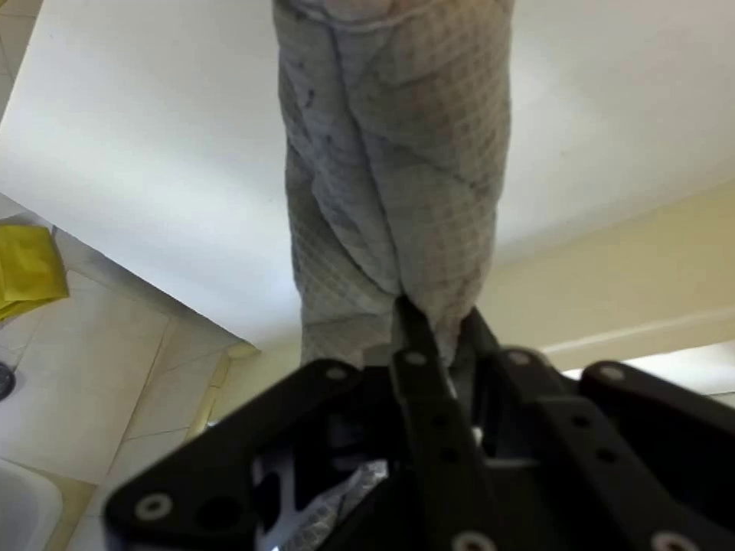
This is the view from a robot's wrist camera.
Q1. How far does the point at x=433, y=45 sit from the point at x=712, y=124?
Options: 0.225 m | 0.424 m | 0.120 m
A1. 0.225 m

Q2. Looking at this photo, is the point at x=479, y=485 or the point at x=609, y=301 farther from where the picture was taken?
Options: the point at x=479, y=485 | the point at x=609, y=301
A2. the point at x=609, y=301

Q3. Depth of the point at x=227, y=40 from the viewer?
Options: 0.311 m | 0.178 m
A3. 0.311 m

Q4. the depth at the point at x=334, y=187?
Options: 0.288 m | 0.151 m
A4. 0.151 m

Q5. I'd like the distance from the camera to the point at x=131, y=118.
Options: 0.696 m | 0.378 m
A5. 0.378 m

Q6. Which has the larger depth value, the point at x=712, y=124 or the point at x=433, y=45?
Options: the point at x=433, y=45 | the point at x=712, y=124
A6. the point at x=712, y=124

